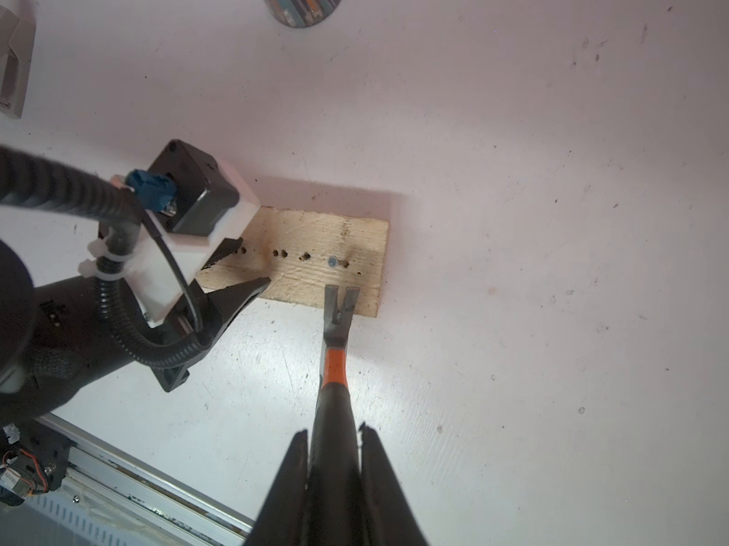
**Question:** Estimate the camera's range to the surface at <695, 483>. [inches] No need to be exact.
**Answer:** 11 inches

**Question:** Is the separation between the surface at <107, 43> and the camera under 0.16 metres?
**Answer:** nope

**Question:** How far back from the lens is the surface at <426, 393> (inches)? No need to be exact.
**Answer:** 12 inches

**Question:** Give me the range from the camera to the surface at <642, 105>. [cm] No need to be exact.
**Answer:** 27 centimetres

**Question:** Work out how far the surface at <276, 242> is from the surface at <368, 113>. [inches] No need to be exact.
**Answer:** 6 inches

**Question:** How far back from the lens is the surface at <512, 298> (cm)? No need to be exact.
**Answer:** 29 centimetres

